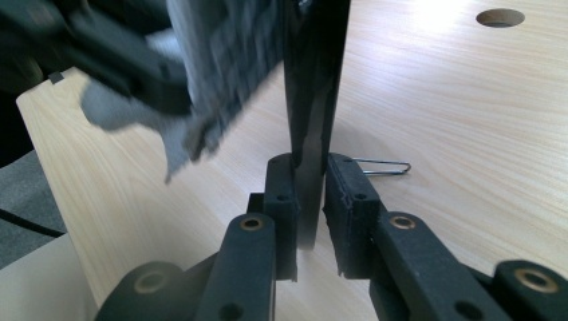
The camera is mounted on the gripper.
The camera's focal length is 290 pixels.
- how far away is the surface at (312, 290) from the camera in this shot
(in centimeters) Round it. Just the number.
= 20
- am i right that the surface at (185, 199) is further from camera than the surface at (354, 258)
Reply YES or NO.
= YES
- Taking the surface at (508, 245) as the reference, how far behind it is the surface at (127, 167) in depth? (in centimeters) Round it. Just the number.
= 13
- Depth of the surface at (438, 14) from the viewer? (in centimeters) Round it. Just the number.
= 39
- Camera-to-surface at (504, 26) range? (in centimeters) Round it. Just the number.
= 36
